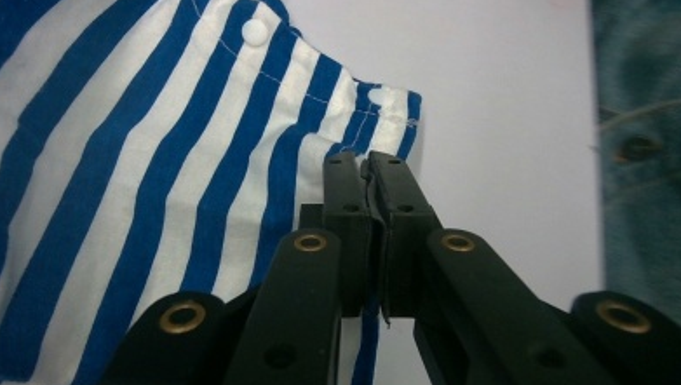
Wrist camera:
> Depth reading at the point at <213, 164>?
13.1 cm.
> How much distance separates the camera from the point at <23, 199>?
11.5 cm.
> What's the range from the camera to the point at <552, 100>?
16.0 cm.
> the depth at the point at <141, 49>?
13.6 cm.
